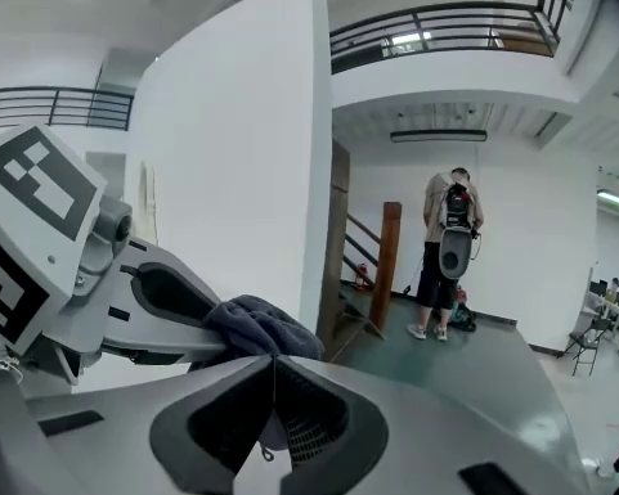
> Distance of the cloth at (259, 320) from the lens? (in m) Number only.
0.14
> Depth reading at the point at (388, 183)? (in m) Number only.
2.93
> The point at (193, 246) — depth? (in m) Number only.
0.86
